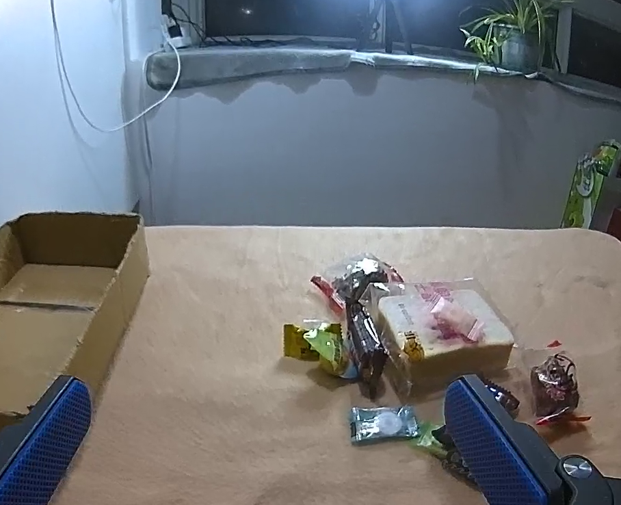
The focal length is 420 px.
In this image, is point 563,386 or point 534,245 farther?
point 534,245

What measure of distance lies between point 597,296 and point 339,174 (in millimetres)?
614

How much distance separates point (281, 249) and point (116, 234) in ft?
0.59

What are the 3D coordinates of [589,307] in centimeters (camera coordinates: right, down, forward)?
(31.3, 5.9, 39.2)

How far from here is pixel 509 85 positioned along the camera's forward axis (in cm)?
84.6

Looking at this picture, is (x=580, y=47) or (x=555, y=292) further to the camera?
(x=580, y=47)

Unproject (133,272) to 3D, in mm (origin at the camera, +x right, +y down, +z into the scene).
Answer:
(-155, 18, 348)

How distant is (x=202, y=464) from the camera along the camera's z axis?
0.754ft

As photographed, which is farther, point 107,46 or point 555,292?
point 107,46

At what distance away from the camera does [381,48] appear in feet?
3.11

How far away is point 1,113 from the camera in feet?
1.18

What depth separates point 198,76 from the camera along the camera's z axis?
0.79 metres

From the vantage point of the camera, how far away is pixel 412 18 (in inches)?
56.25

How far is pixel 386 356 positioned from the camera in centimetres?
28.1

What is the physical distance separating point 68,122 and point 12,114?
0.15 m

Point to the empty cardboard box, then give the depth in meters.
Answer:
(16, 321), 0.318 meters

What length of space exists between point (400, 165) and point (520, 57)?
400 millimetres

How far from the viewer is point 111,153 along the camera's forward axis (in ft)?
2.36
